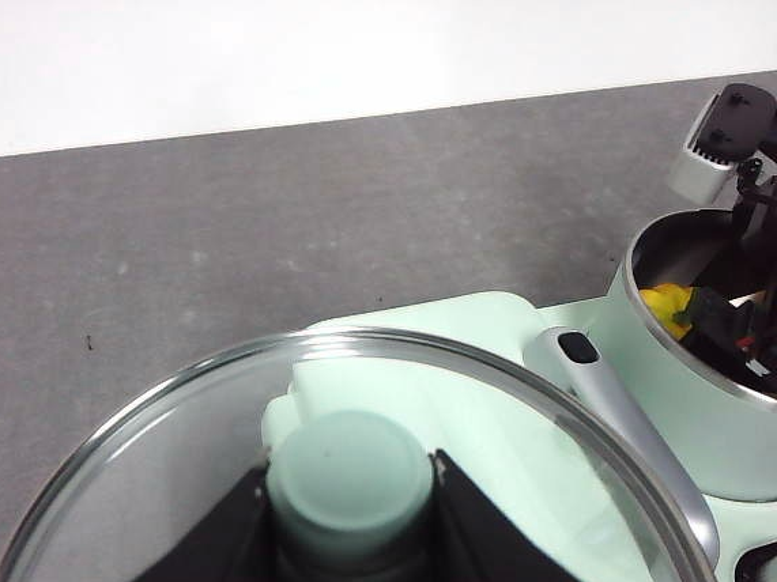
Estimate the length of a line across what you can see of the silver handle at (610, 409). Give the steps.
Real size ≈ 12.2 cm
Edge pixels: (541, 334), (715, 523)
Apparent size = sqrt((715 - 541)^2 + (523 - 334)^2) = 257 px
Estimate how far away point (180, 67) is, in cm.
61.9
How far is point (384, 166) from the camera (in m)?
0.656
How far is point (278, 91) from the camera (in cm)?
66.9
